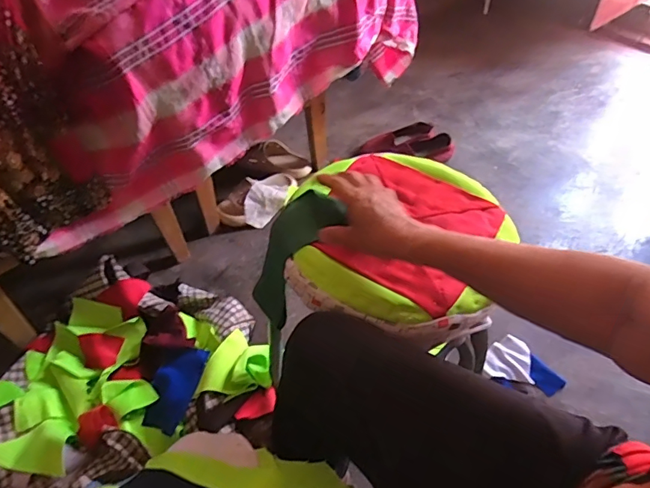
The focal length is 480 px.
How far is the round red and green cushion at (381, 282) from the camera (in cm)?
61.5
